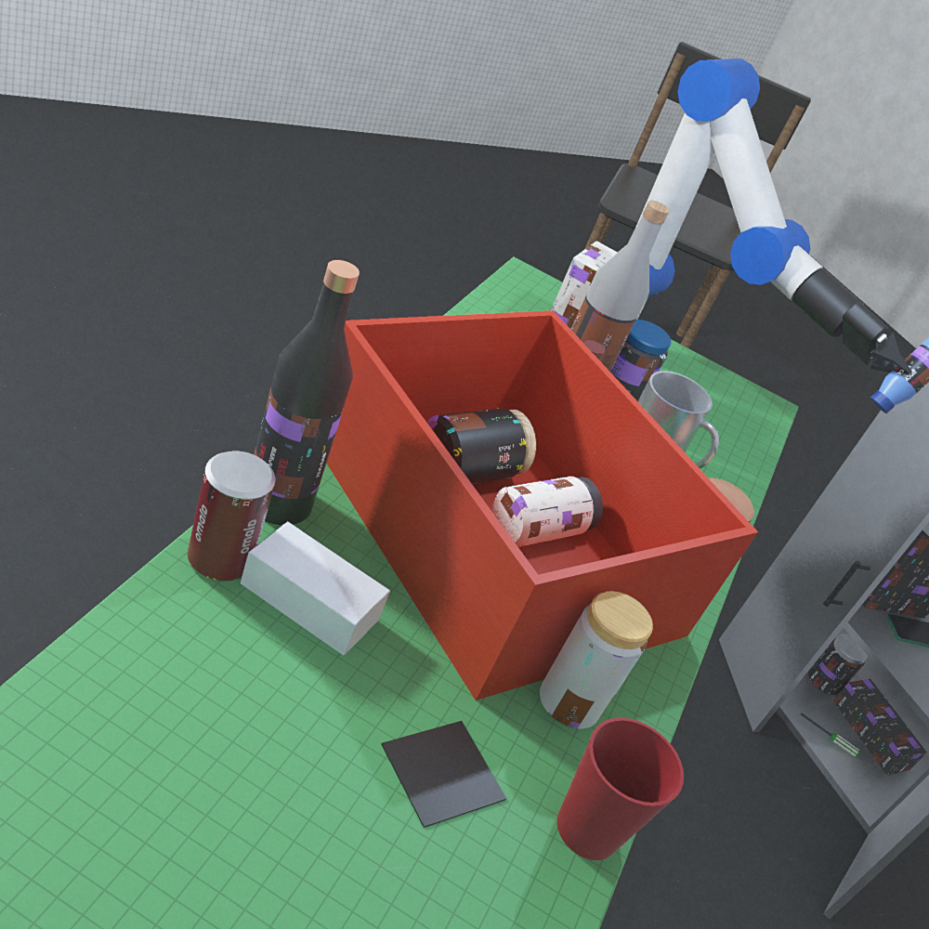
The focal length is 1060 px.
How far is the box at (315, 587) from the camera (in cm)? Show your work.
True size: about 13.8 cm
Opposite edges: (256, 546), (371, 626)
Apparent size = sqrt((371 - 256)^2 + (626 - 546)^2) = 140 px
Distance = focal length * true size / apparent size = 1060 * 13.8 / 140 = 104.5 cm
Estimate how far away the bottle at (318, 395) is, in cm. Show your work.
True size: about 7.4 cm
Opposite edges: (272, 381), (344, 403)
Apparent size = sqrt((344 - 272)^2 + (403 - 381)^2) = 75 px
Distance = focal length * true size / apparent size = 1060 * 7.4 / 75 = 104.6 cm
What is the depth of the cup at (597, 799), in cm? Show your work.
True size: about 12.8 cm
Opposite edges: (561, 836), (662, 735)
Apparent size = sqrt((662 - 561)^2 + (836 - 735)^2) = 143 px
Distance = focal length * true size / apparent size = 1060 * 12.8 / 143 = 94.9 cm
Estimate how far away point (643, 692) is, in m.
1.121
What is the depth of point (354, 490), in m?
1.193
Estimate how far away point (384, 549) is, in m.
1.153
